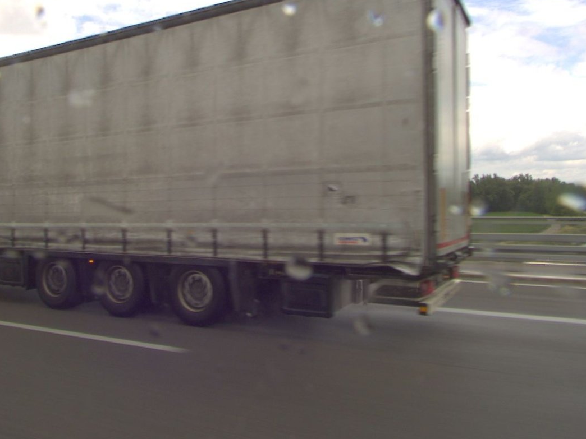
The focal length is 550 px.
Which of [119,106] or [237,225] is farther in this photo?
[119,106]

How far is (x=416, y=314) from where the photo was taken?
802 cm

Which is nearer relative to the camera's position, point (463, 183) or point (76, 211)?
point (463, 183)

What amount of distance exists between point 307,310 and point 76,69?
16.0 feet

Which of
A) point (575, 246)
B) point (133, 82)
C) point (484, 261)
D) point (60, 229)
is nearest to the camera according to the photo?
point (484, 261)

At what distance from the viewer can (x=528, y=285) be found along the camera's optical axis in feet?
38.4

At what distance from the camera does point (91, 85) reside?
774 cm

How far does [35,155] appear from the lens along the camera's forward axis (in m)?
8.20

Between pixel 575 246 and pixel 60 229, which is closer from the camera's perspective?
pixel 60 229

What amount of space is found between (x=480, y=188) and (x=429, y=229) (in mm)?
597

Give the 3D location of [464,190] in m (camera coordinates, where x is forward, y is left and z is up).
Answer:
(5.66, -1.64, 0.27)

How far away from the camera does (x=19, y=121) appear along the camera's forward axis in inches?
328

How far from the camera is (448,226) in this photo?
5.70 metres

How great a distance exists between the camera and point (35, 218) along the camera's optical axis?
26.9 ft

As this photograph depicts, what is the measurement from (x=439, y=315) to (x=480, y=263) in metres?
2.32

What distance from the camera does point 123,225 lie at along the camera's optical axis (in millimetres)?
7419

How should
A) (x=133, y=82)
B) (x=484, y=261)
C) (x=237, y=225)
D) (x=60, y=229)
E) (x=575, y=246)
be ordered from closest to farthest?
(x=484, y=261) → (x=237, y=225) → (x=133, y=82) → (x=60, y=229) → (x=575, y=246)

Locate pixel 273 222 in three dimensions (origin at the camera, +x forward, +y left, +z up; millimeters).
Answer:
(6466, 240, -38)

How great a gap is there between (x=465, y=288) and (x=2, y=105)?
744 centimetres

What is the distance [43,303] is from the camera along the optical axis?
8.50 m

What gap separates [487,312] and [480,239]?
728 mm

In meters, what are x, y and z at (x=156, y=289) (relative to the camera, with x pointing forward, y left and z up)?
(7.27, 1.84, -0.91)

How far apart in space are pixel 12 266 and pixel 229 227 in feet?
16.5
